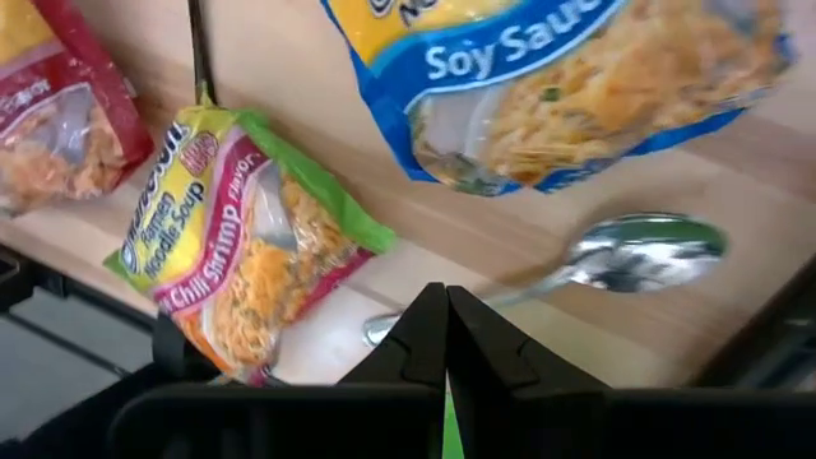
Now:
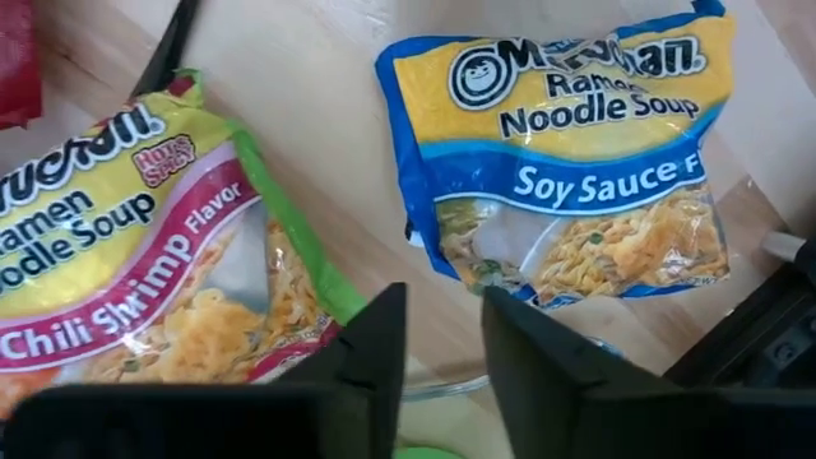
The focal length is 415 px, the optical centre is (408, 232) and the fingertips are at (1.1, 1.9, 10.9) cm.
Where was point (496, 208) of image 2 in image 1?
[430, 101]
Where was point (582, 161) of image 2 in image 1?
[491, 15]
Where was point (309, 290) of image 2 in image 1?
[329, 223]
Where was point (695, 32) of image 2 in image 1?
out of view
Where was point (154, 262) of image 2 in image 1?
[220, 227]
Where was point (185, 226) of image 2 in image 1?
[229, 197]
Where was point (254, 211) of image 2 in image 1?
[268, 172]
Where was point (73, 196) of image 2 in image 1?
[164, 196]
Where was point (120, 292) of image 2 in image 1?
[209, 253]
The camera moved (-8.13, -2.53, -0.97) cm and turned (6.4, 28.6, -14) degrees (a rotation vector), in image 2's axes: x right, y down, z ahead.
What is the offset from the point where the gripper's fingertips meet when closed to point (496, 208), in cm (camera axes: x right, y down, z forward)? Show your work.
Match in image 1: (430, 101)
Lens distortion: small
Corrected for the turn = (430, 101) rotated by (-6.4, -28.6, 14) degrees = (243, 125)
Parallax in x = 243 - 496 = -253 px
Pixels from centre = 243 - 408 = -165 px
Depth = (focal length × move right - pixels from centre × move ahead) / parallax = (415 × (-8.13) - (-165) × (-0.97)) / (-253) = (-3373.95 - 160.05) / (-253) = -3534 / (-253) = 14.0 cm
Right of the camera = (x - centre x) × depth / focal length = (496 - 408) × 14.0 / 415 = 3.0 cm
Down from the camera = (y - centre y) × depth / focal length = (208 - 232) × 14.0 / 415 = -0.8 cm
Offset = (right, down, depth) - fingertips = (3.0, -0.8, 14.0) - (1.1, 1.9, 10.9) = (1.9, -2.7, 3.1) cm
Would the fingertips close on that exact spot? no
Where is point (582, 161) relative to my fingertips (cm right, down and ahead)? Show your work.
Match in image 1: (491, 15)
Lens distortion: small
Corrected for the turn = (491, 15) rotated by (-6.4, -28.6, 14) degrees = (325, 72)
Parallax in x = 325 - 582 = -257 px
Pixels from centre = 325 - 408 = -83 px
Depth = (focal length × move right - pixels from centre × move ahead) / parallax = (415 × (-8.13) - (-83) × (-0.97)) / (-257) = (-3373.95 - 80.51) / (-257) = -3454.46 / (-257) = 13.4 cm
Right of the camera = (x - centre x) × depth / focal length = (582 - 408) × 13.4 / 415 = 5.6 cm
Down from the camera = (y - centre y) × depth / focal length = (161 - 232) × 13.4 / 415 = -2.3 cm
Offset = (right, down, depth) - fingertips = (5.6, -2.3, 13.4) - (1.1, 1.9, 10.9) = (4.5, -4.2, 2.5) cm
Would the fingertips close on that exact spot? no
